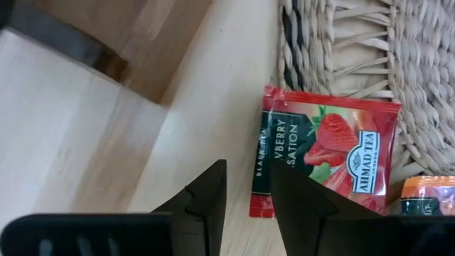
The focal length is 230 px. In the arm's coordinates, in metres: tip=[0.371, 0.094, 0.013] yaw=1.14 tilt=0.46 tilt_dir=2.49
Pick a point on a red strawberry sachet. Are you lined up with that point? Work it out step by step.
Red strawberry sachet: at (328, 134)
Spot straight below the gripper: (246, 168)
Offset right in the image: about 0.039 m
Offset up in the image: about 0.017 m
Image right, in the arm's axes = (cos(yaw), sin(yaw)) = (cos(1.14), sin(1.14)) = (0.418, 0.909)
Image up, in the arm's axes = (-sin(yaw), cos(yaw)) = (-0.909, 0.418)
Move = offset right * image right + offset up * image up = 0.039 * (0.418, 0.909) + 0.017 * (-0.909, 0.418) = (0.001, 0.043) m
Goal = tip + move = (0.371, 0.094) + (0.001, 0.043) = (0.372, 0.137) m
Distance to move = sqrt(0.001^2 + 0.043^2) = 0.043 m
Lined up (within 0.02 m)? 0.043 >= 0.02, so no
